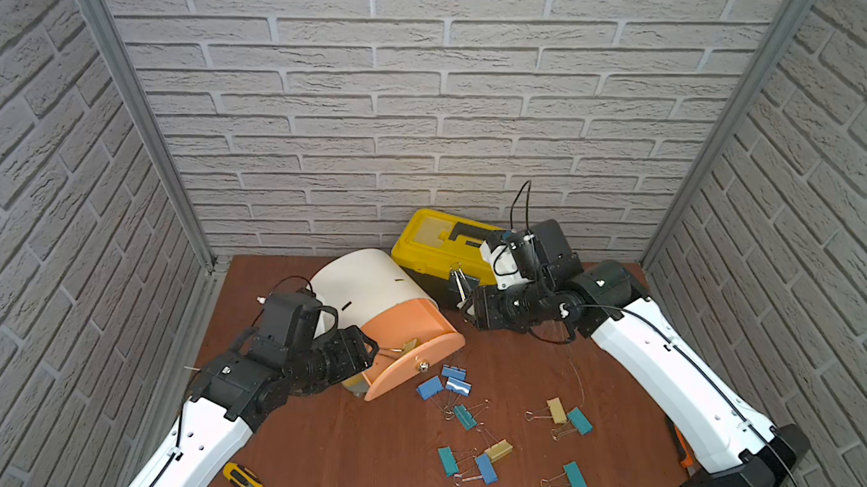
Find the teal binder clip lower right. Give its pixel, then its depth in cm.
(570, 475), 87.1 cm
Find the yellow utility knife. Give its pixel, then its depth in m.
(251, 486), 0.845 m
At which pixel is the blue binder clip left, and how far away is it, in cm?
(433, 385), 98.4 cm
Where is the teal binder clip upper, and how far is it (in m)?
(464, 416), 0.940 m
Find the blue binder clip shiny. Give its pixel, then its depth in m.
(460, 387), 0.975 m
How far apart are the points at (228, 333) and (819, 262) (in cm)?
115.2
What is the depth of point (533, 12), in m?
0.803
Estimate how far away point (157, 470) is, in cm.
43.1
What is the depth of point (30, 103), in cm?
66.7
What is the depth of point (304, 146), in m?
1.014
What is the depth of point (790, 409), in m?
0.804
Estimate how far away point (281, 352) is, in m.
0.527
